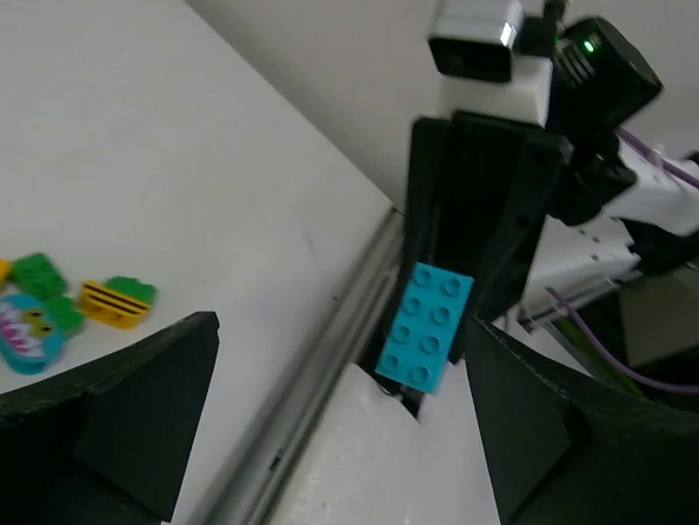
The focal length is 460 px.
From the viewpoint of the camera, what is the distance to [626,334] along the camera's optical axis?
349.8 centimetres

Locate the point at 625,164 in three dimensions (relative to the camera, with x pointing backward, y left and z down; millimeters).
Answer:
(-364, -220, -78)

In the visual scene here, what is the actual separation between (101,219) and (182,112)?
22.5cm

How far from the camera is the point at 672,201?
435mm

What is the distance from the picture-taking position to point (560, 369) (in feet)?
0.319

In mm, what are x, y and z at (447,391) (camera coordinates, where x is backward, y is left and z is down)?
(-681, -146, 192)

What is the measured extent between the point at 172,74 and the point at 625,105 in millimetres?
600

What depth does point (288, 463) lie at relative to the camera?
48.2cm

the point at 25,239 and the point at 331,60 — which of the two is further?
the point at 331,60

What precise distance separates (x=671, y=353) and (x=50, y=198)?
369.2 centimetres

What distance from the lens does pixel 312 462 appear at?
48.6 centimetres

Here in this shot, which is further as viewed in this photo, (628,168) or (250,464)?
(250,464)

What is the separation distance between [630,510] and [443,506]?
1.908ft

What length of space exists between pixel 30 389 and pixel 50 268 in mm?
389

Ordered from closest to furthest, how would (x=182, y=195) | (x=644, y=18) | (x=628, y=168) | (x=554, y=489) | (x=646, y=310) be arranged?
1. (x=554, y=489)
2. (x=628, y=168)
3. (x=182, y=195)
4. (x=644, y=18)
5. (x=646, y=310)

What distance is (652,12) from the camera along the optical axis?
600mm

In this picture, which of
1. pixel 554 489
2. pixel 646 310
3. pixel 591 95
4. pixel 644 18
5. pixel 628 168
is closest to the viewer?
pixel 554 489

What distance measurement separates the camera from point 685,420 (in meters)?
0.065

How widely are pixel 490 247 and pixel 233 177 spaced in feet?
1.545

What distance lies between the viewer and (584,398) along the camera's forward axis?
7.9 cm

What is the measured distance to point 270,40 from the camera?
2.654 ft

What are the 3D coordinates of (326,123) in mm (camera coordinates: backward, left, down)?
(-859, 42, -257)
